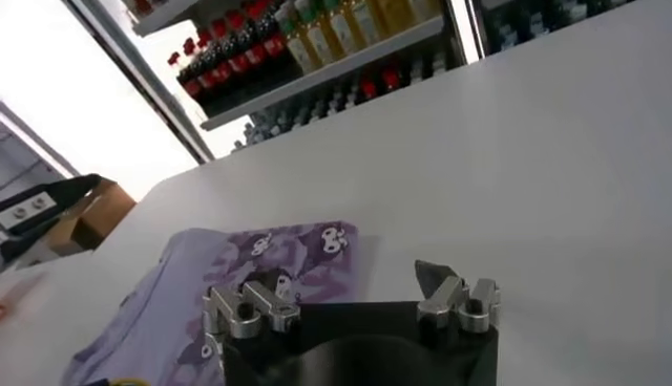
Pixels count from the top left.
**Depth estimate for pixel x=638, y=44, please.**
33.1 cm.

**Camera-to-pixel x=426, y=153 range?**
36.6 cm from the camera.

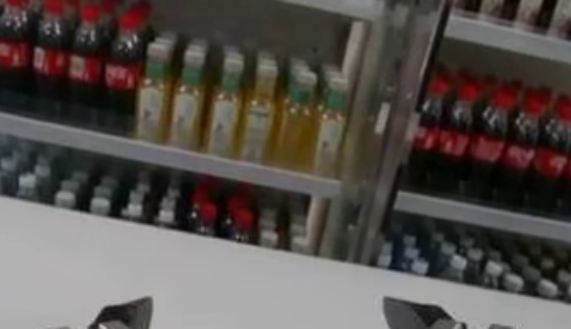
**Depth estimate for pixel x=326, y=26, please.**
142.8 cm.

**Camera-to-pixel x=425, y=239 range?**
136.7 cm from the camera.

